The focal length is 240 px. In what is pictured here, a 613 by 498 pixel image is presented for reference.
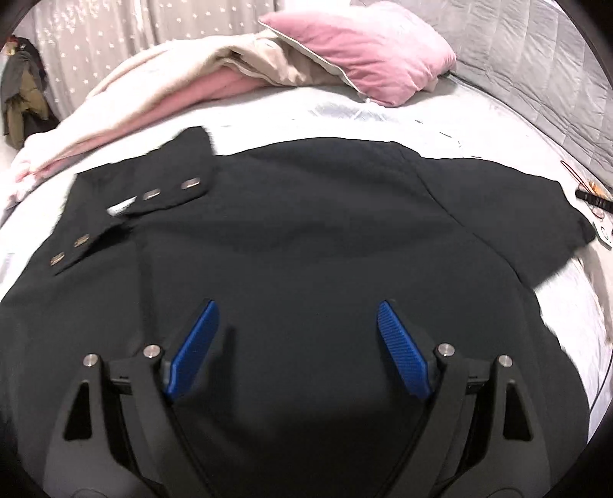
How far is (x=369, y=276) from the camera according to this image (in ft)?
0.514

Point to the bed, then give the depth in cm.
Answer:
(345, 115), 36.3 cm

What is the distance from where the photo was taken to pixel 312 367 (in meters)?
0.124

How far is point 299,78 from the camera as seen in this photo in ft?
1.473

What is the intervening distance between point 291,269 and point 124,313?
0.144 metres

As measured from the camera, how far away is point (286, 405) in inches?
4.34

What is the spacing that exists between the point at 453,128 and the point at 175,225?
540 millimetres

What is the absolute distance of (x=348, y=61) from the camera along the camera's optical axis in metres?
0.371

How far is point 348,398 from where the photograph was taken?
0.110m

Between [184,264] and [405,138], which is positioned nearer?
[184,264]

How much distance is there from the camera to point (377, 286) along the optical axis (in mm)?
151

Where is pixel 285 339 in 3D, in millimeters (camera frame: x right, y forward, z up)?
(-9, 135, -59)

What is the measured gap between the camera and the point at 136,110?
366mm

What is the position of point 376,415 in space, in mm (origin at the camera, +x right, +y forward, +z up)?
(44, 102, -99)

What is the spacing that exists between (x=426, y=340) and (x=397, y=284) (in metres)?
0.077

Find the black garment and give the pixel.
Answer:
(307, 230)

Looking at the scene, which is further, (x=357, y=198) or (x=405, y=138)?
(x=405, y=138)

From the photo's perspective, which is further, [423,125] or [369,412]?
[423,125]

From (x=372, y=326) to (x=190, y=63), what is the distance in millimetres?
576
